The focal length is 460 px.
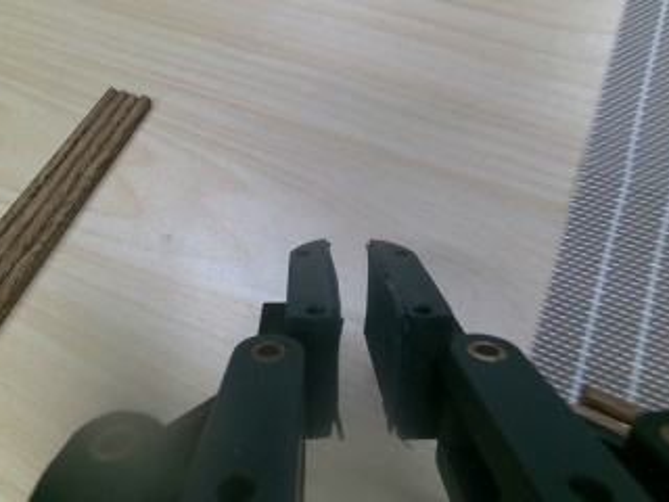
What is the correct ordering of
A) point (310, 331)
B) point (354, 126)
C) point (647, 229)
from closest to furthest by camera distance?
point (310, 331)
point (647, 229)
point (354, 126)

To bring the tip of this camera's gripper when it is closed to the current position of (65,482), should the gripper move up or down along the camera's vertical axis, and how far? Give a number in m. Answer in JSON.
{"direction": "down", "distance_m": 0.019}

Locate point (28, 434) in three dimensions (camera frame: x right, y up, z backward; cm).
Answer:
(-8.7, -5.2, -12.4)

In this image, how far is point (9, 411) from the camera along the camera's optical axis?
12.7cm

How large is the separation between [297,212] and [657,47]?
0.142 metres

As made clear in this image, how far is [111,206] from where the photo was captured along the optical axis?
154mm

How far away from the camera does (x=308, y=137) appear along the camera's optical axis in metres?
0.161

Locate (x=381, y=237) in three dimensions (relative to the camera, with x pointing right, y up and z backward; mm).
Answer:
(14, 4, -144)

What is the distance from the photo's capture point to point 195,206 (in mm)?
152

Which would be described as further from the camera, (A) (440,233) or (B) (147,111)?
(B) (147,111)

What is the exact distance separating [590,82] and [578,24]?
29 mm

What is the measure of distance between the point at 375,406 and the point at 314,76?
0.121m

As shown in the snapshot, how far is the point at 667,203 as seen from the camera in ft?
0.466

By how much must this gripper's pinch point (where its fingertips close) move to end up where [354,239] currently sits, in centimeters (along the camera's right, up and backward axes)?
(0.4, 1.0, -3.1)

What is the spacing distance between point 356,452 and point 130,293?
0.083 m

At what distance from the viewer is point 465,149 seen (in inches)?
6.12

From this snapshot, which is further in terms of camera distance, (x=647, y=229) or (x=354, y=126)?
(x=354, y=126)

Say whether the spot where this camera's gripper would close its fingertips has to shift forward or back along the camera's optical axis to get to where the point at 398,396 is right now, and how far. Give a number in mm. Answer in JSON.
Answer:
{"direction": "back", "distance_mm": 35}

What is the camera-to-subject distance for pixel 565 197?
0.146m

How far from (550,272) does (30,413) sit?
157 millimetres

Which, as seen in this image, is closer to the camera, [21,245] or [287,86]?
[21,245]

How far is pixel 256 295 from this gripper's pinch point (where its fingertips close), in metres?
0.037

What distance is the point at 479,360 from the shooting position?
6.9 cm

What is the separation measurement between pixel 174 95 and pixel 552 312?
0.152 m

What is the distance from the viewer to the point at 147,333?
5.29 inches

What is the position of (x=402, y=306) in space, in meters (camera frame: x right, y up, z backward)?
(0.011, -0.009, -0.078)

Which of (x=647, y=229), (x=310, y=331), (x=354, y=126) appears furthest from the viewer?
(x=354, y=126)
